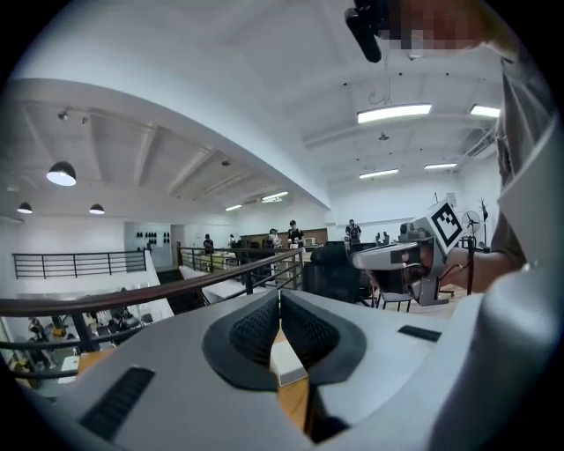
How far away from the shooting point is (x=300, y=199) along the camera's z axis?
5.657 meters

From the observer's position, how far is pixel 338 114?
2102 mm

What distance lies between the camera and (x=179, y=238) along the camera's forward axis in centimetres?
543.9

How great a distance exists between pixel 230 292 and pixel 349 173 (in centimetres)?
523.4

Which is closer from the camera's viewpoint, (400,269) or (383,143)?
(400,269)

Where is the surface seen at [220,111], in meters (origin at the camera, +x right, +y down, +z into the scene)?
(-0.549, -1.054, 0.937)

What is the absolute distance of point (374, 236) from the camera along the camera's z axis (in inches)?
169.83

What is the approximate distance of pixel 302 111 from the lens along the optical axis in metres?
2.106

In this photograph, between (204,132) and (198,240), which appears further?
(198,240)

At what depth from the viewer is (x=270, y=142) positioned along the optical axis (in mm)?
1637

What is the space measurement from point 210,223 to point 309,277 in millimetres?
6170

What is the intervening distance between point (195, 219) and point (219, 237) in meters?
1.472

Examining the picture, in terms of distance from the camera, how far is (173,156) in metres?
2.815

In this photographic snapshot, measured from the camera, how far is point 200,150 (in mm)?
2867

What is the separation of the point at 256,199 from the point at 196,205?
3.081 meters

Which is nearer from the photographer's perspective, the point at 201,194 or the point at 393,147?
the point at 393,147

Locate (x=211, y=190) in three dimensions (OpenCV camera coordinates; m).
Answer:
(-2.718, -1.390, 4.843)
